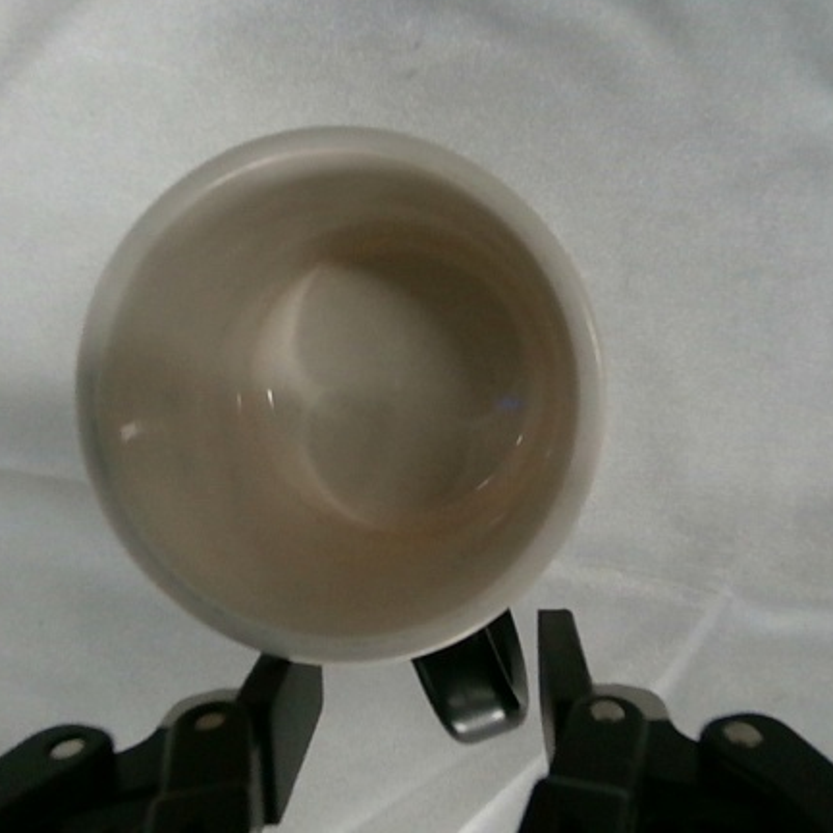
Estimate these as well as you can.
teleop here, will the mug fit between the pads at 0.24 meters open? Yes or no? Yes.
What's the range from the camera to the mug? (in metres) 0.203 meters.
